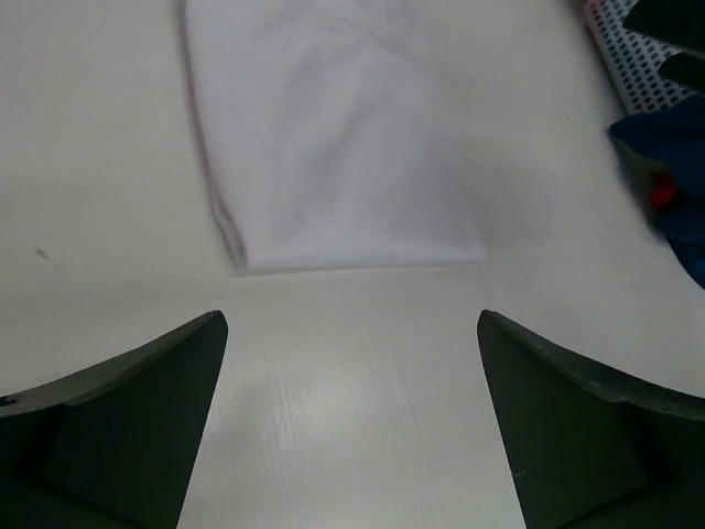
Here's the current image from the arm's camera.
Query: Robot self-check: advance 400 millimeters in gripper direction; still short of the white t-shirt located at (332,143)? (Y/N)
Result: N.
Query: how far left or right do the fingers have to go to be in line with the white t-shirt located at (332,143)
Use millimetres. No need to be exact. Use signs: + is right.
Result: -16
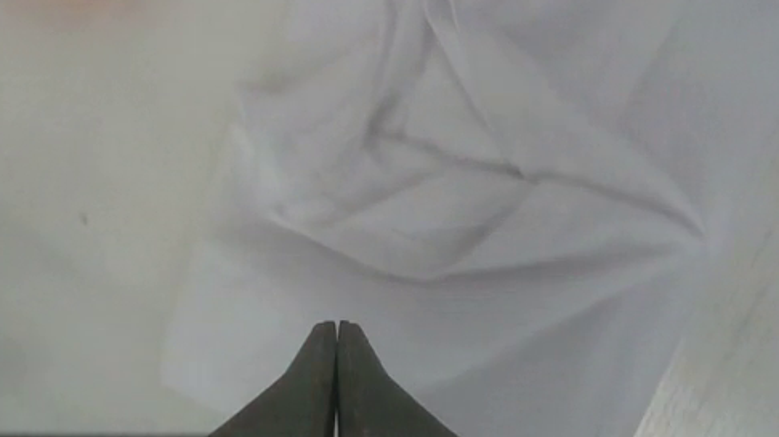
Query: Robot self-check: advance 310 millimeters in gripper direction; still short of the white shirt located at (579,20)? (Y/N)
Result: N.
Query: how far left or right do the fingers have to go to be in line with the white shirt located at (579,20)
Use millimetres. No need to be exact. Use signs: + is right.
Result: 108
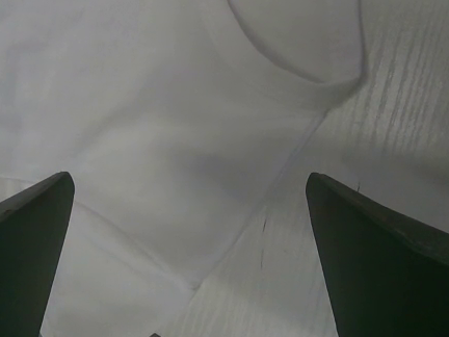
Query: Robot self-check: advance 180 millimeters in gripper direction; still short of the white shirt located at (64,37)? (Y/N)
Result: N.
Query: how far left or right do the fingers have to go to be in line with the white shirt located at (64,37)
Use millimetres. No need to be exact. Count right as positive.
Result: -80
